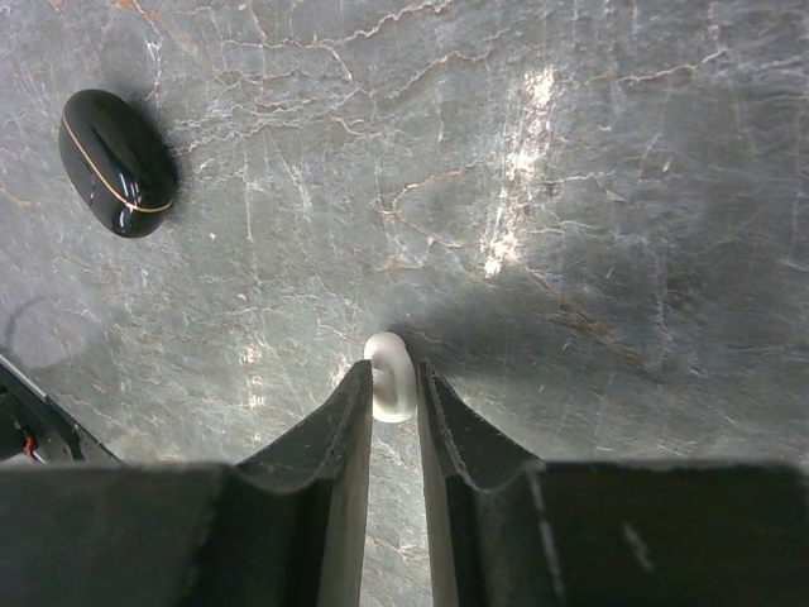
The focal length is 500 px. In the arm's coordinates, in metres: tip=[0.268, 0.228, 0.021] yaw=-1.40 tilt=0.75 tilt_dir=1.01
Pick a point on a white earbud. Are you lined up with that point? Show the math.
White earbud: pixel (389, 378)
Going straight down, the gripper lands at: (400, 369)
Gap right in the picture ≈ -0.004 m
Gap up in the picture ≈ -0.003 m
Picture right, in the arm's axes = (cos(yaw), sin(yaw)) = (cos(-1.40), sin(-1.40)) = (0.170, -0.985)
Picture up, in the arm's axes = (-sin(yaw), cos(yaw)) = (0.985, 0.170)
Move = gap right × picture right + gap up × picture up = -0.004 × (0.170, -0.985) + (-0.003) × (0.985, 0.170) = (-0.004, 0.003) m
Goal = tip + move = (0.268, 0.228) + (-0.004, 0.003) = (0.264, 0.231) m
Distance to move = √((-0.004)² + 0.003²) = 0.005 m
Lined up (within 0.02 m)? 0.005 < 0.02, so yes
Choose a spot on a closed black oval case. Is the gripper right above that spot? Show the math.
Closed black oval case: pixel (118, 162)
Going straight down, the gripper lands at: (400, 369)
Gap right in the picture ≈ -0.113 m
Gap up in the picture ≈ 0.056 m
Picture right, in the arm's axes = (cos(yaw), sin(yaw)) = (cos(-1.40), sin(-1.40)) = (0.170, -0.985)
Picture up, in the arm's axes = (-sin(yaw), cos(yaw)) = (0.985, 0.170)
Move = gap right × picture right + gap up × picture up = -0.113 × (0.170, -0.985) + 0.056 × (0.985, 0.170) = (0.036, 0.121) m
Goal = tip + move = (0.268, 0.228) + (0.036, 0.121) = (0.304, 0.349) m
Distance to move = √(0.036² + 0.121²) = 0.126 m
Lined up (within 0.02 m)? 0.126 ≥ 0.02, so no
